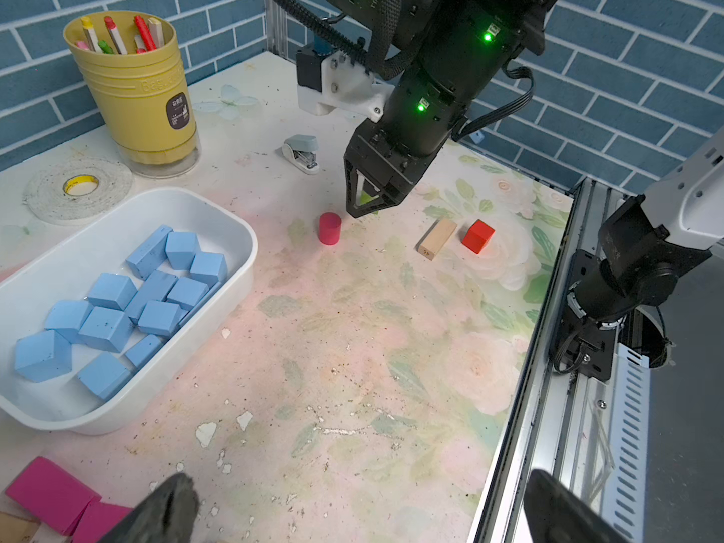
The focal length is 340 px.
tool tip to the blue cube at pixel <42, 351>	0.35m
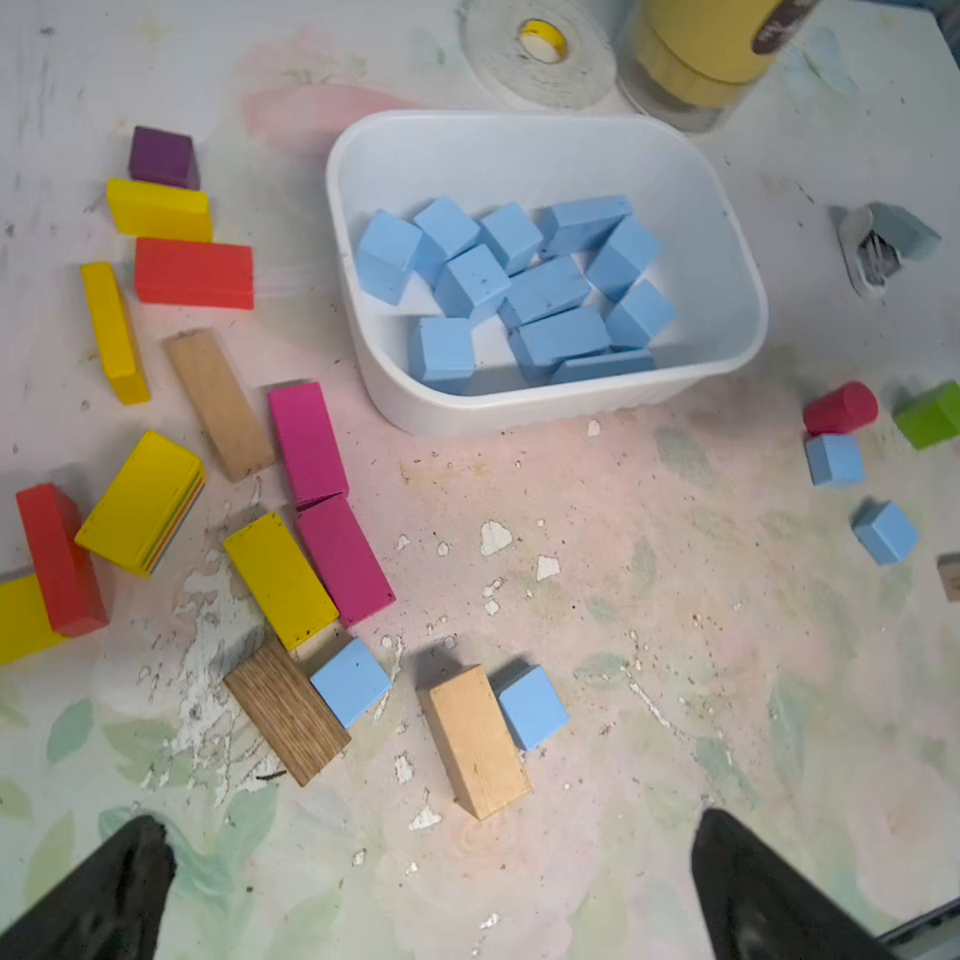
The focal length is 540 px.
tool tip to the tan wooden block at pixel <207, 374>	0.25m
